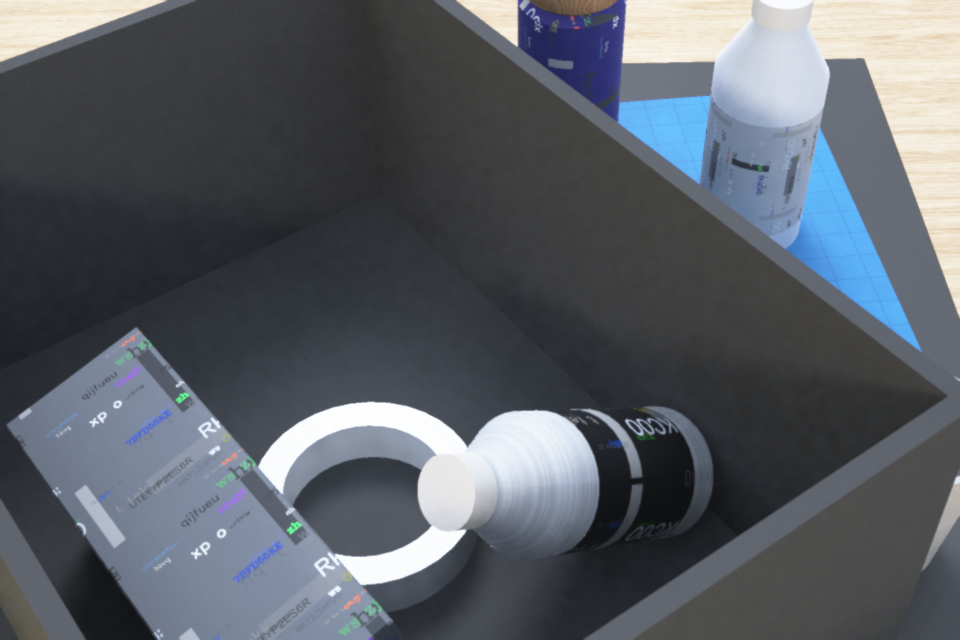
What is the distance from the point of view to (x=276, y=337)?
737 millimetres

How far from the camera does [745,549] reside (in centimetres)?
43.6

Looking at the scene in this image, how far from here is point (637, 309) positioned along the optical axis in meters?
0.628

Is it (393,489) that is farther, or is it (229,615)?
(393,489)

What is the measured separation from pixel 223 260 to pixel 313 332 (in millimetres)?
76

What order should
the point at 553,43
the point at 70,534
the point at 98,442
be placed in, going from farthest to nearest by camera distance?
the point at 553,43, the point at 70,534, the point at 98,442

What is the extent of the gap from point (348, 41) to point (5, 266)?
21.1cm

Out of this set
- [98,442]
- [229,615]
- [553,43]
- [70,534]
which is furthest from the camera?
[553,43]

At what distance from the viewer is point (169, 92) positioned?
2.247 ft

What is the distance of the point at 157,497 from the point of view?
0.541 m

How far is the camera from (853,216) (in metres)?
0.803

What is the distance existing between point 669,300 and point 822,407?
8.9 centimetres

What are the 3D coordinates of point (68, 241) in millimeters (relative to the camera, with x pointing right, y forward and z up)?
(-208, 701, 40)

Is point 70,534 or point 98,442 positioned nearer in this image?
point 98,442

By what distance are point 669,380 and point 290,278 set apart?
0.790 feet

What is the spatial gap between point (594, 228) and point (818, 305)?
138mm

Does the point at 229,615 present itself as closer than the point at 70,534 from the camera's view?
Yes

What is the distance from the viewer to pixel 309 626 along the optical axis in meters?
0.491

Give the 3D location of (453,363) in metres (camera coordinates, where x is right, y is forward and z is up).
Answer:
(-0.014, 0.722, -0.023)

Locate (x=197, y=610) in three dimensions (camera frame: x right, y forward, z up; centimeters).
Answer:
(-10.3, 50.6, -10.6)

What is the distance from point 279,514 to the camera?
1.714ft

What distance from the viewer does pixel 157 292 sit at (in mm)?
758

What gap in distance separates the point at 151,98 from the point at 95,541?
24.3 cm
